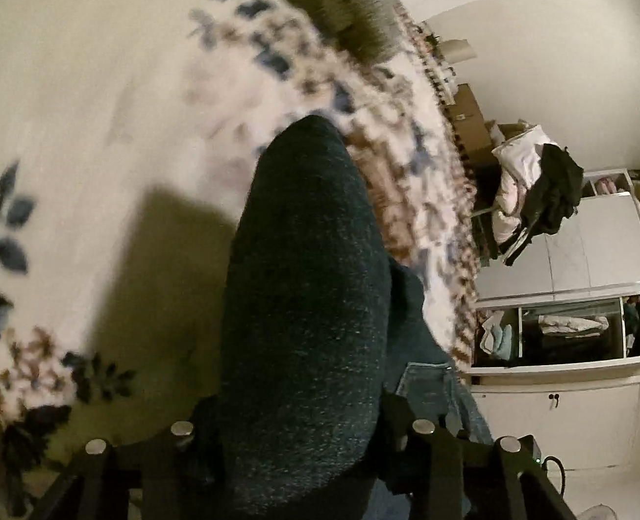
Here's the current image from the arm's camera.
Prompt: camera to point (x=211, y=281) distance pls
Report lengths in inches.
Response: ~6 inches

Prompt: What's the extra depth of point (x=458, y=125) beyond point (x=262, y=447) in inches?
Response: ~58 inches

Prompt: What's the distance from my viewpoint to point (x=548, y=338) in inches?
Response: ~70 inches

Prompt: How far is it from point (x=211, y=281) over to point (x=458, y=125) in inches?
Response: ~72 inches

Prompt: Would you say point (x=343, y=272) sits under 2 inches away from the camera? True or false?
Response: false

